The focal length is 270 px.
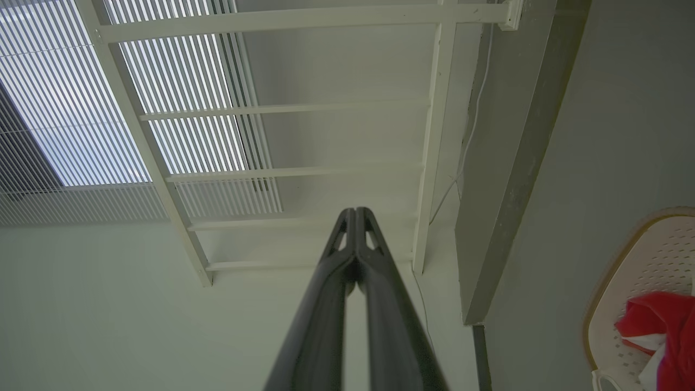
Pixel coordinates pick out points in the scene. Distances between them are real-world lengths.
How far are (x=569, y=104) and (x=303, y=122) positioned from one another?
0.795m

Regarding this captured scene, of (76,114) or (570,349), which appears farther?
(76,114)

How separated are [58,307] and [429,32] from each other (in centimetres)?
186.1

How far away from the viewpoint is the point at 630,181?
440mm

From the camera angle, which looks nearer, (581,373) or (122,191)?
(581,373)

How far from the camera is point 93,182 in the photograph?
1152 mm

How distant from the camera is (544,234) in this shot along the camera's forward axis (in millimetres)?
667

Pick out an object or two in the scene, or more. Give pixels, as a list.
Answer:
- laundry basket (646, 260)

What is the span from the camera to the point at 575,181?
1.848ft

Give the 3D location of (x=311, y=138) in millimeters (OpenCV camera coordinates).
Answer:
(-140, -218, 1040)

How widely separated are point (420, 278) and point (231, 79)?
97.8 cm

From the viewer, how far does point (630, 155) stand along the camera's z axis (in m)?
0.439

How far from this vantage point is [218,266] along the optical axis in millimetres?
1099

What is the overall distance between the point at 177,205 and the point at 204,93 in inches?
15.73

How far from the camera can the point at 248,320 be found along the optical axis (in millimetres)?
1038

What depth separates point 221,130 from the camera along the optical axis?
871 mm

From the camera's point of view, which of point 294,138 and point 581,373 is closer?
point 581,373

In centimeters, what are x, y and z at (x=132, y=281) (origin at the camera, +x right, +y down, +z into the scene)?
(-93.4, 37.8, 112.1)
